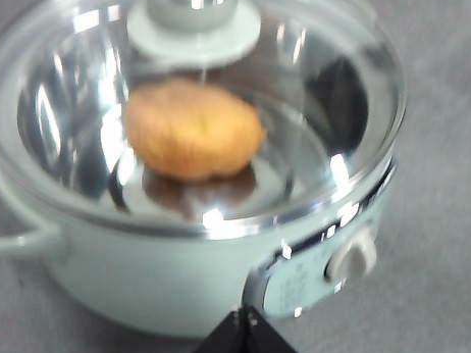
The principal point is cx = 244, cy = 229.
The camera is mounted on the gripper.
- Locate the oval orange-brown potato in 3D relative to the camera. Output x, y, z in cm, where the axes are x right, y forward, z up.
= [-3.2, 29.6, 6.2]
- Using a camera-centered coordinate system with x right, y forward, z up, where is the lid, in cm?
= [4.1, 32.1, 12.2]
